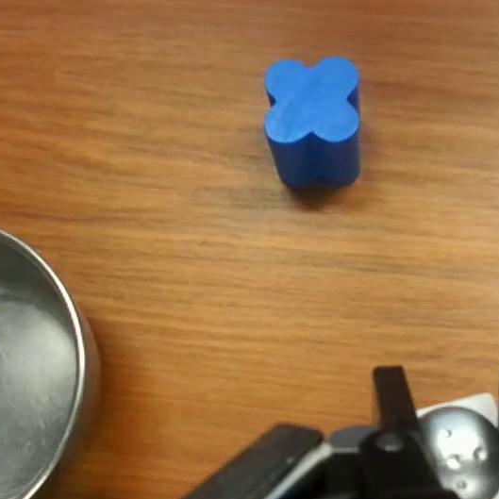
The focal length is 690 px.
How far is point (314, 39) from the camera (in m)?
0.319
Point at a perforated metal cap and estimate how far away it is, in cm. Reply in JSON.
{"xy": [462, 457], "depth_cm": 15.8}
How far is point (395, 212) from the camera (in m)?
0.301
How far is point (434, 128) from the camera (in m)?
0.307
